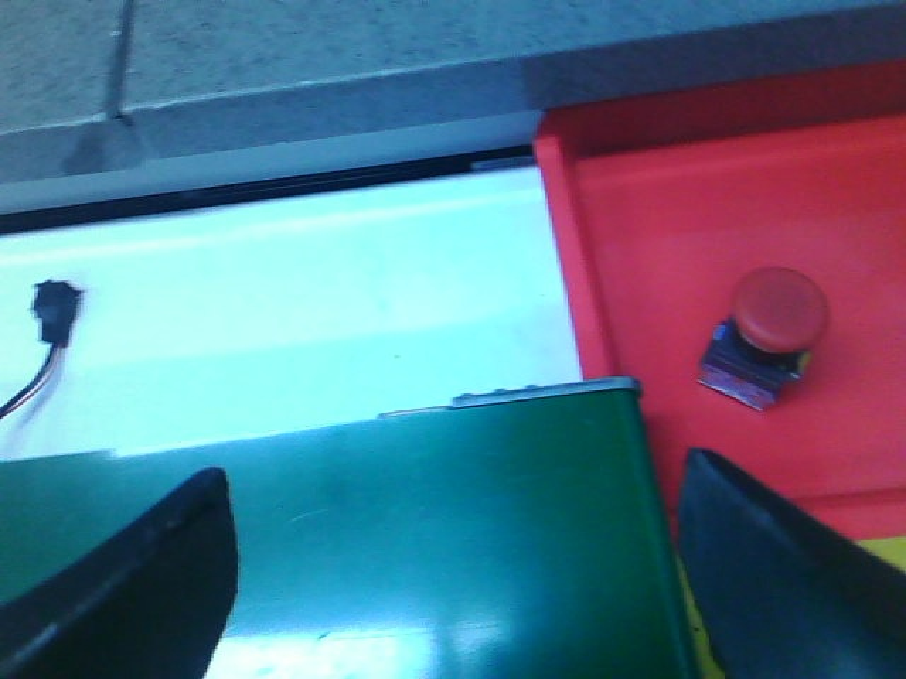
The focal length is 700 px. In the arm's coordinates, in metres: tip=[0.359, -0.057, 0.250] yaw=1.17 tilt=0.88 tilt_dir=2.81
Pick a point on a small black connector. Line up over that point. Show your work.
Small black connector: pixel (55, 304)
Going straight down, the gripper lands at: (507, 628)
Error right in the picture ≈ -0.251 m
Error up in the picture ≈ 0.182 m
Picture right, in the arm's axes = (cos(yaw), sin(yaw)) = (cos(1.17), sin(1.17)) = (0.390, 0.921)
Picture up, in the arm's axes = (-sin(yaw), cos(yaw)) = (-0.921, 0.390)
Move = error right × picture right + error up × picture up = -0.251 × (0.390, 0.921) + 0.182 × (-0.921, 0.390) = (-0.266, -0.160) m
Target = tip + move = (0.359, -0.057) + (-0.266, -0.160) = (0.093, -0.217) m
Distance to move = √((-0.266)² + (-0.160)²) = 0.310 m
Already lined up (within 0.02 m)? 0.310 ≥ 0.02, so no
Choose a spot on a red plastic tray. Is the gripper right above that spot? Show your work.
Red plastic tray: pixel (623, 211)
Going straight down, the gripper lands at: (507, 628)
Error right in the picture ≈ 0.078 m
Error up in the picture ≈ 0.229 m
Picture right, in the arm's axes = (cos(yaw), sin(yaw)) = (cos(1.17), sin(1.17)) = (0.390, 0.921)
Picture up, in the arm's axes = (-sin(yaw), cos(yaw)) = (-0.921, 0.390)
Move = error right × picture right + error up × picture up = 0.078 × (0.390, 0.921) + 0.229 × (-0.921, 0.390) = (-0.180, 0.161) m
Target = tip + move = (0.359, -0.057) + (-0.180, 0.161) = (0.179, 0.104) m
Distance to move = √((-0.180)² + 0.161²) = 0.241 m
Lined up (within 0.02 m)? 0.241 ≥ 0.02, so no
